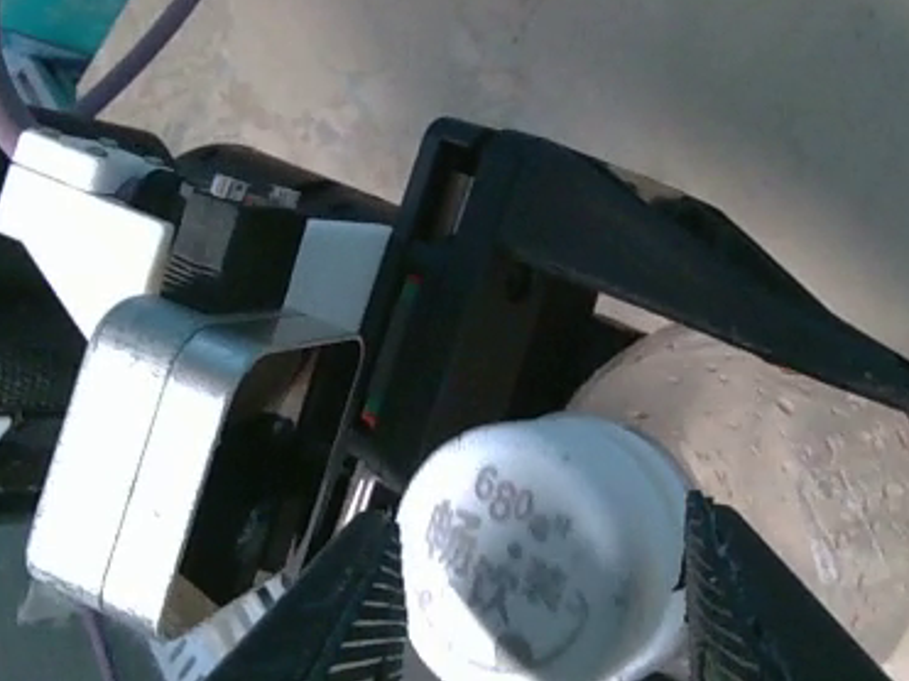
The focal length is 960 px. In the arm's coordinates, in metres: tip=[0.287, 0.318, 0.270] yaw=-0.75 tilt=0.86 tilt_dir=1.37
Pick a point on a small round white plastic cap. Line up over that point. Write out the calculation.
Small round white plastic cap: at (545, 522)
Going straight down, the gripper lands at: (545, 556)
Error right in the image ≈ 0.000 m
Error up in the image ≈ 0.003 m
Image right, in the arm's axes = (cos(yaw), sin(yaw)) = (cos(-0.75), sin(-0.75)) = (0.732, -0.682)
Image up, in the arm's axes = (-sin(yaw), cos(yaw)) = (0.682, 0.732)
Move = error right × image right + error up × image up = 0.000 × (0.732, -0.682) + 0.003 × (0.682, 0.732) = (0.002, 0.002) m
Target = tip + move = (0.287, 0.318) + (0.002, 0.002) = (0.289, 0.320) m
Length of the move = √(0.002² + 0.002²) = 0.003 m
Lined up to begin with (within 0.02 m)? 0.003 < 0.02, so yes
